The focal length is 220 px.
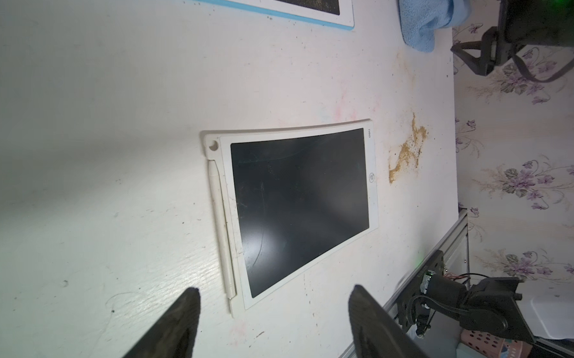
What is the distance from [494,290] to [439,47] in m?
0.45

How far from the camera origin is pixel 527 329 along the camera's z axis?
0.34 meters

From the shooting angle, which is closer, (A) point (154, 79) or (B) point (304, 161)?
(A) point (154, 79)

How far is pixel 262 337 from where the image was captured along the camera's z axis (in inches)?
8.83

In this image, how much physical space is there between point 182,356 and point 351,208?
0.26 m

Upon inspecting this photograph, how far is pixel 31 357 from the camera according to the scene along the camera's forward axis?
120 millimetres

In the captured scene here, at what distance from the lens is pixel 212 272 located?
18.7 centimetres

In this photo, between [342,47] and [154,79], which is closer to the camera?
[154,79]

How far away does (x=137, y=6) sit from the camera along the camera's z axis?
14.2cm

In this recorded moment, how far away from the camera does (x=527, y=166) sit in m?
0.55

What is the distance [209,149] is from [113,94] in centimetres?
7.1

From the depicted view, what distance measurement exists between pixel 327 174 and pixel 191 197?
0.16m

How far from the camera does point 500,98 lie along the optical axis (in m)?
0.55

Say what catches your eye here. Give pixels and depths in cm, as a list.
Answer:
- white-framed tablet (299, 207): 24.6 cm

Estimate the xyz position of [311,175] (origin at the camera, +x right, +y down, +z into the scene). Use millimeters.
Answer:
(27, -3, 255)

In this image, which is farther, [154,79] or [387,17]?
[387,17]

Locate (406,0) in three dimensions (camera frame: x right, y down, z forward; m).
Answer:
(0.193, -0.273, 0.357)

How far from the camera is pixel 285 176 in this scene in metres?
0.23
